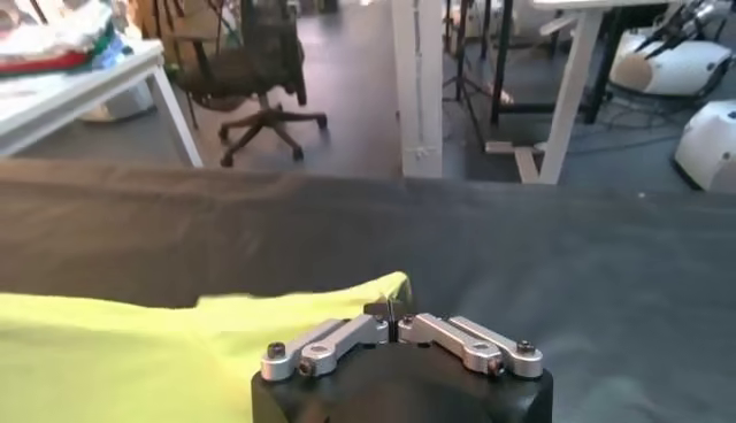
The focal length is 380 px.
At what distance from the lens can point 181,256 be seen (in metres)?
0.352

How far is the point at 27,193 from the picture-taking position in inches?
18.18

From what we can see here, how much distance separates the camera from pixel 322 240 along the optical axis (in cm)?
35.0

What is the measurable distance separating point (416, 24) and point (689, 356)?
843 millimetres

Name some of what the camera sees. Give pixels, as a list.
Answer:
- shirt (161,344)

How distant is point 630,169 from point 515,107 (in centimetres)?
64.3

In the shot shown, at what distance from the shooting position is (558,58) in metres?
2.708

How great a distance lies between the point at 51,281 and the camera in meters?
0.345

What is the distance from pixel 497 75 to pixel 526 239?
6.006ft

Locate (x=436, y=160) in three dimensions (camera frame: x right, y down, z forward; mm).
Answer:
(194, -168, 1108)

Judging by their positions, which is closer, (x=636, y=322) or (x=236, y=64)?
(x=636, y=322)

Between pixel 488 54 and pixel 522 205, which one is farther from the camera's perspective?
pixel 488 54

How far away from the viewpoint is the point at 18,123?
2.273ft

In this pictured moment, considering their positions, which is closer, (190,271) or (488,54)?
(190,271)

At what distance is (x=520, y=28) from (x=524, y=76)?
869 mm

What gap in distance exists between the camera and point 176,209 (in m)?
0.409

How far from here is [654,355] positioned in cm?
24.1

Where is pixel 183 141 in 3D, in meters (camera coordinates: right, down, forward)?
(-0.564, -0.229, 1.139)
